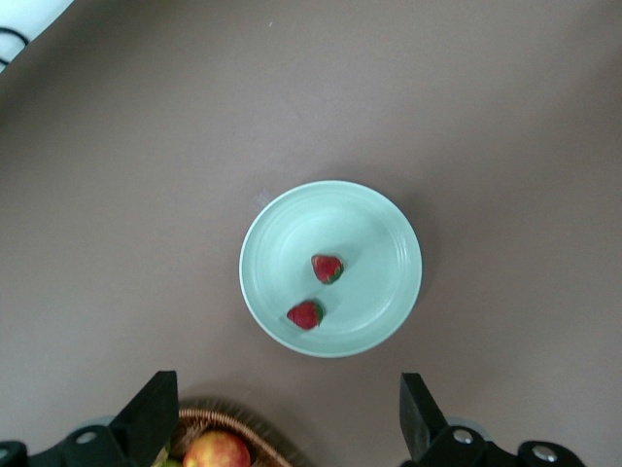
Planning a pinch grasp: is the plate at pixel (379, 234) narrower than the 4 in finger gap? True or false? false
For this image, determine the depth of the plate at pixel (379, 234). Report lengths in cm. Estimated at 41.6 cm.
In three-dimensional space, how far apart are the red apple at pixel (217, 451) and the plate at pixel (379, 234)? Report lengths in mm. Looks like 302 mm.
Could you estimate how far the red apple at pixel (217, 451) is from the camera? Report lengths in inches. That's 16.4 in.
